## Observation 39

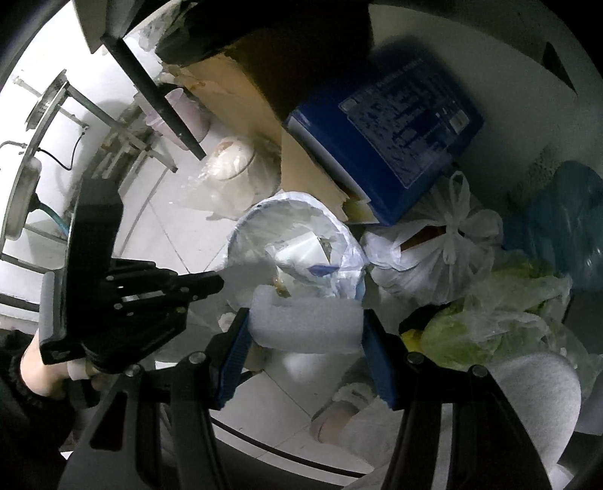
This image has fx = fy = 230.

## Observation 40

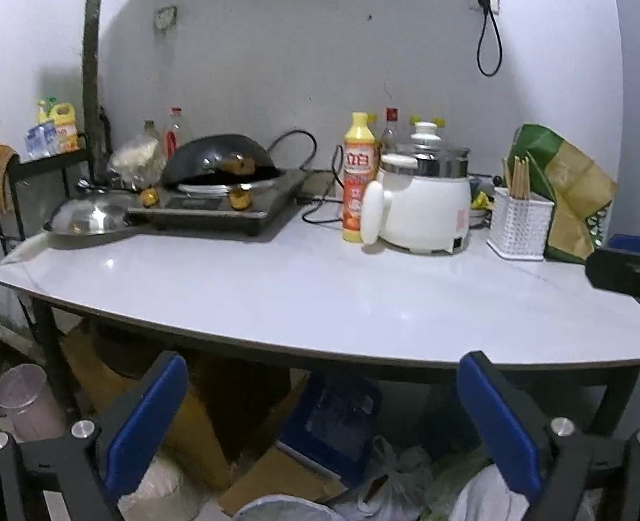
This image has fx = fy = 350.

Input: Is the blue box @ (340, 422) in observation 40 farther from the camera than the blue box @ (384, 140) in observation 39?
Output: Yep.
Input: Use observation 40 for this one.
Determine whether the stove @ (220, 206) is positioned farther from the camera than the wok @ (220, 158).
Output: Nope.
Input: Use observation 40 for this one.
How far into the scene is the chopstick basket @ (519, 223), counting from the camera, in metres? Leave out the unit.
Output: 0.538
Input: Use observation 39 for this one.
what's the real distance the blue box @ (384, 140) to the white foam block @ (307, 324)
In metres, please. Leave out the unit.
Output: 0.229
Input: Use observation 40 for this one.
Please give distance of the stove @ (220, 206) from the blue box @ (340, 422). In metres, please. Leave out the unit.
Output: 0.481
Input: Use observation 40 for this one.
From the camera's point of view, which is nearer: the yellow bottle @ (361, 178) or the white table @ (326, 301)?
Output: white table
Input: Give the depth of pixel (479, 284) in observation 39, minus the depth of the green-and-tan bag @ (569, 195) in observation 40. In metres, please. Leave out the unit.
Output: -0.285
